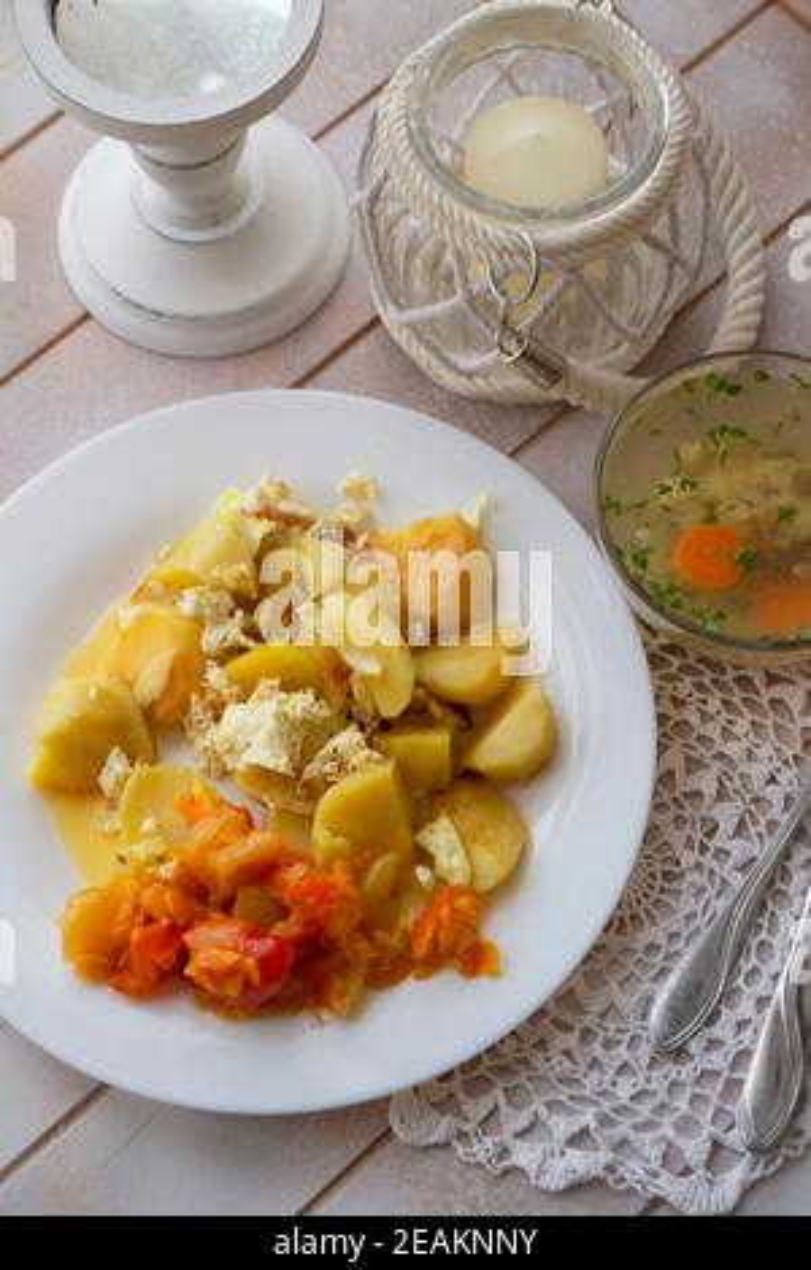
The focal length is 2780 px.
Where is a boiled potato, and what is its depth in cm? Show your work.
Location: (371, 652)
Edges: (333, 595), (406, 709)
Span in the image = sqrt((406 - 333)**2 + (709 - 595)**2) = 135 px
Physical span ~ 5.0 cm
Distance = focal length * physical span / span in the image = 2780 * 5.0 / 135 = 103.0 cm
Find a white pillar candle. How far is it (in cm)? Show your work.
Location: (536, 155)
Edges: (466, 149), (606, 158)
Span in the image = sqrt((606 - 466)**2 + (158 - 149)**2) = 140 px
Physical span ~ 5.4 cm
Distance = focal length * physical span / span in the image = 2780 * 5.4 / 140 = 107.2 cm
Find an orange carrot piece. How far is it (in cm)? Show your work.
Location: (709, 557)
Edges: (687, 530), (733, 585)
Span in the image = sqrt((733 - 687)**2 + (585 - 530)**2) = 72 px
Physical span ~ 2.7 cm
Distance = focal length * physical span / span in the image = 2780 * 2.7 / 72 = 104.3 cm
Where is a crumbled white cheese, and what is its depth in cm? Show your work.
Location: (274, 730)
Edges: (214, 744), (333, 717)
Span in the image = sqrt((333 - 214)**2 + (744 - 717)**2) = 122 px
Physical span ~ 4.5 cm
Distance = focal length * physical span / span in the image = 2780 * 4.5 / 122 = 102.5 cm
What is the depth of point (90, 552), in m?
1.078
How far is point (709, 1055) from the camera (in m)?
1.037
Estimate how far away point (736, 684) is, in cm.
108.9
